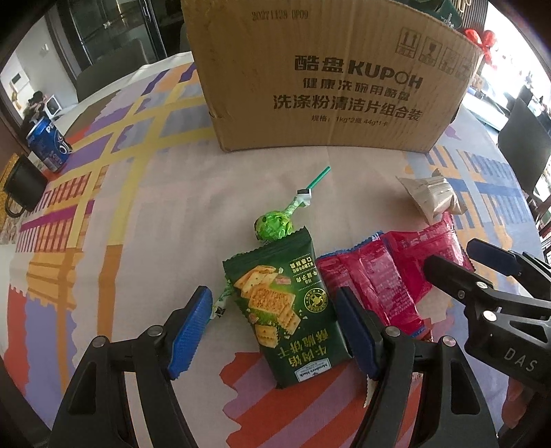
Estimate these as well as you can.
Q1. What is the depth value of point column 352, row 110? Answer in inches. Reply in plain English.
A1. The distance between the lens and point column 352, row 110 is 5.6 in.

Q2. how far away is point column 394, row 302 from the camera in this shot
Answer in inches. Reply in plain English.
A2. The range from the camera to point column 394, row 302 is 4.4 in.

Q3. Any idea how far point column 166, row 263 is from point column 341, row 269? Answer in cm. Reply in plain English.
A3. The distance separating point column 166, row 263 and point column 341, row 269 is roughly 12.7 cm.

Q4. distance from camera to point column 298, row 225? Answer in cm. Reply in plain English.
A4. Measured from the camera, point column 298, row 225 is 15.4 cm away.

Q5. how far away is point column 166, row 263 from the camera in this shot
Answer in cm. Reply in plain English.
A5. Looking through the camera, point column 166, row 263 is about 14.7 cm away.

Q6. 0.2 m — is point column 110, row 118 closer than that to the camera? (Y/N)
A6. N.

